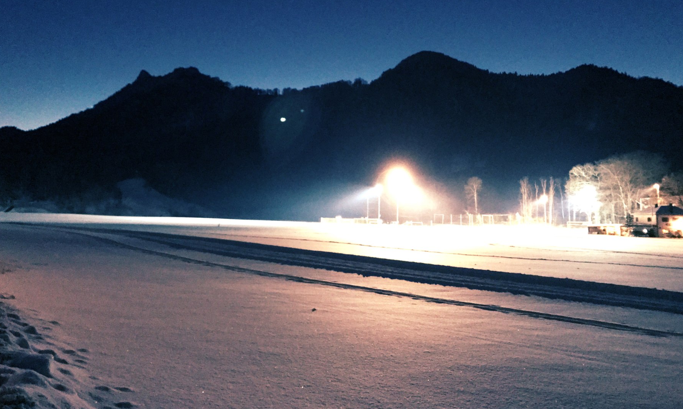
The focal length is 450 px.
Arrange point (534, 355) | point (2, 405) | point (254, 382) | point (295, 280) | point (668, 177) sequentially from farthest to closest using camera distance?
point (668, 177) → point (295, 280) → point (534, 355) → point (254, 382) → point (2, 405)

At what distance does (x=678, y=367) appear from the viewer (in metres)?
4.79

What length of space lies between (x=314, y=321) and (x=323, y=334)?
744 mm

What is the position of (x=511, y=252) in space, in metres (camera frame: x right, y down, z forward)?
(7.61, 2.15, 19.97)

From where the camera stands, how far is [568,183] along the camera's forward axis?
196 feet

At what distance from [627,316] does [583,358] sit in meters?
3.11

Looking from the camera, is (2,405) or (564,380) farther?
(564,380)

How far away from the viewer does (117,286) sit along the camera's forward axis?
9.84 meters

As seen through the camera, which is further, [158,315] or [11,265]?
[11,265]

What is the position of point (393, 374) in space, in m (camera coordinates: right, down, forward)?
(0.52, 1.71, 4.53)

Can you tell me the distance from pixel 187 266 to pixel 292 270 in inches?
132

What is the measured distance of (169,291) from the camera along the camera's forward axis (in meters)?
9.37

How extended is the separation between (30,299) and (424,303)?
6.95m

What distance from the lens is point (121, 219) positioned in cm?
5871

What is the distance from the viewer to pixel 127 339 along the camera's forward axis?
5.69m

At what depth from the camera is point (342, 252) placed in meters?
17.9

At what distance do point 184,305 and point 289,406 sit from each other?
487 centimetres

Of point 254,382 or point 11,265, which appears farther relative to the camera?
point 11,265

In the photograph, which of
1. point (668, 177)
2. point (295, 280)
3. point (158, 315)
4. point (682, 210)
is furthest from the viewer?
point (668, 177)

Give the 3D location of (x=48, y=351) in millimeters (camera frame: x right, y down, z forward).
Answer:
(-3140, 1577, 4878)

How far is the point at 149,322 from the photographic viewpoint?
6.62 m

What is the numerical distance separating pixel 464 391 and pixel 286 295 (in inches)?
216

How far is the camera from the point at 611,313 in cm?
769
